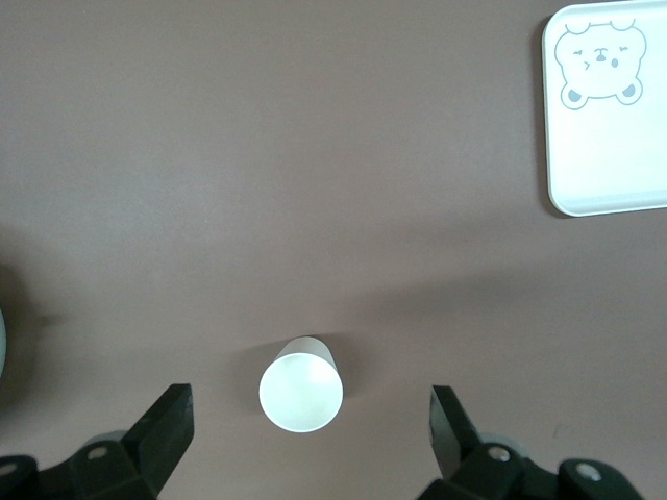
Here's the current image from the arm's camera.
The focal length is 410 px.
Please tell me the depth of point x=430, y=199 as seen from the camera.

44.2 centimetres.

Find the depth of point x=434, y=230.

44.6 centimetres.

Can you tell how far point x=178, y=56 is from the camera?

41.2 centimetres.

So how far away from us is point x=195, y=264 in this picture?

43.5 centimetres.

Quick one: depth of point x=606, y=152?

44.6 centimetres.

Along the viewing direction, how far away is point x=317, y=65?

42.1 centimetres.

Measure how far point x=495, y=367 and point x=178, y=56 are from each other.

48.5 centimetres.

